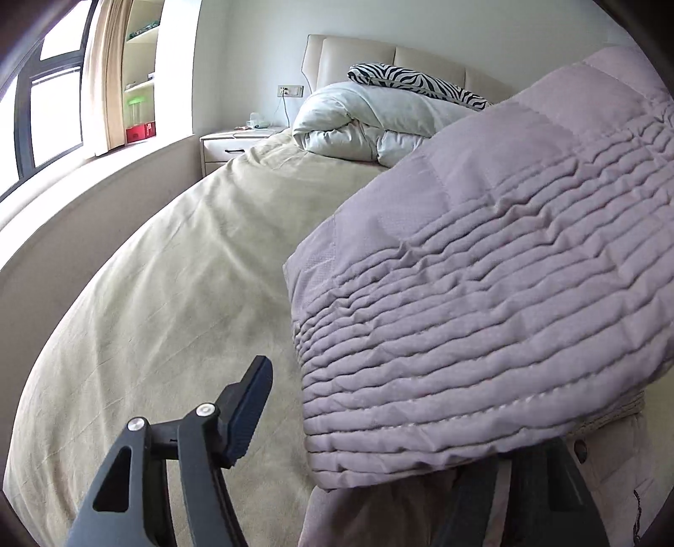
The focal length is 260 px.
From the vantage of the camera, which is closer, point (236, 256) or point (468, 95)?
point (236, 256)

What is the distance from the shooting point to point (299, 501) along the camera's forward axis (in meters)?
0.12

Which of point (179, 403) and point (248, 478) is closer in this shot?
point (248, 478)

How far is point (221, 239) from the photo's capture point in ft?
0.98

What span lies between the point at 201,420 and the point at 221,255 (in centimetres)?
24.1

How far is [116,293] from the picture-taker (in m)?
0.21

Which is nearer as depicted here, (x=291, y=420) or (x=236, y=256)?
(x=291, y=420)

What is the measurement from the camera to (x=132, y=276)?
23.6cm

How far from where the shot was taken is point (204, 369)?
17.5 cm

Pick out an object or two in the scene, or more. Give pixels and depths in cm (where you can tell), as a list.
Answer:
- bedside table (236, 147): 132.6 cm
- pale pink quilted coat (485, 274)
- beige bed sheet (169, 295): 22.3 cm

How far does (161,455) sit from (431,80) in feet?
2.97

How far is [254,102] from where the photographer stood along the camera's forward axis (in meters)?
1.48

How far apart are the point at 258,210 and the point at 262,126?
1.58m

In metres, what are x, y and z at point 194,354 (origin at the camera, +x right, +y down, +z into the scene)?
(-0.117, 0.053, 0.182)

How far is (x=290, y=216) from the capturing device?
0.37 m

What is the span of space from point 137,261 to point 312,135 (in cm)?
61.4

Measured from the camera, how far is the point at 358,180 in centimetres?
54.1

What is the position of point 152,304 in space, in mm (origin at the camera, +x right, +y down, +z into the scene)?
(-187, 16, 211)
